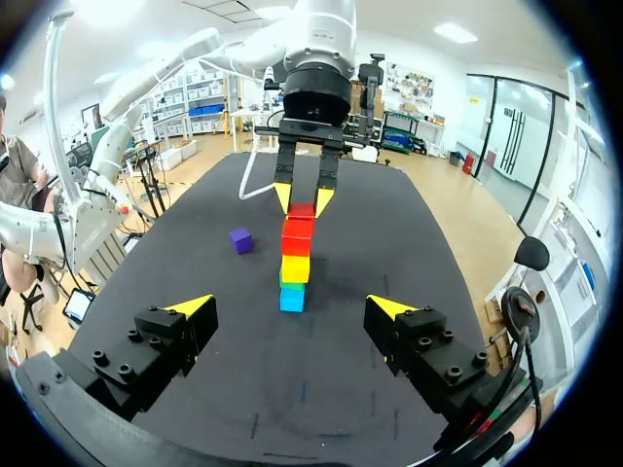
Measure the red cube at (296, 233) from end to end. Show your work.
True span ≈ 3.9 cm
Edges: (295, 255), (298, 220)
Span in the image = √((298 - 295)² + (255 - 220)²) = 35 px
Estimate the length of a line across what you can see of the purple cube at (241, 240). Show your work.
True span ≈ 4.0 cm
Edges: (236, 230), (247, 251)
Span in the image = √((247 - 236)² + (251 - 230)²) = 24 px
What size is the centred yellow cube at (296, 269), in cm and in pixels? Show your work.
True span ≈ 3.0 cm
Edges: (281, 268), (308, 270)
Span in the image = √((308 - 281)² + (270 - 268)²) = 27 px
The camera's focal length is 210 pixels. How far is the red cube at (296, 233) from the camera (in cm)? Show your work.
Depth = focal length · true span / span in the image = 210 · 3.9 / 35 = 23.4 cm
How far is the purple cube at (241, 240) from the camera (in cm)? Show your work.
Depth = focal length · true span / span in the image = 210 · 4.0 / 24 = 35.0 cm
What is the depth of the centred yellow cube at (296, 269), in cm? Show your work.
Depth = focal length · true span / span in the image = 210 · 3.0 / 27 = 23.3 cm
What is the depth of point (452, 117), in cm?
302.3
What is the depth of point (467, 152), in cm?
320.6
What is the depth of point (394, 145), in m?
3.34
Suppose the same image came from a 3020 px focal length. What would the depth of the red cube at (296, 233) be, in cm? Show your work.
Depth = focal length · true span / span in the image = 3020 · 3.9 / 35 = 336.5 cm
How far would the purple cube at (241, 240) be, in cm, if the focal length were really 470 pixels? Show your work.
Depth = focal length · true span / span in the image = 470 · 4.0 / 24 = 78.3 cm
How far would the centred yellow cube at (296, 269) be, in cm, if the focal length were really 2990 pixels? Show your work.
Depth = focal length · true span / span in the image = 2990 · 3.0 / 27 = 332.2 cm
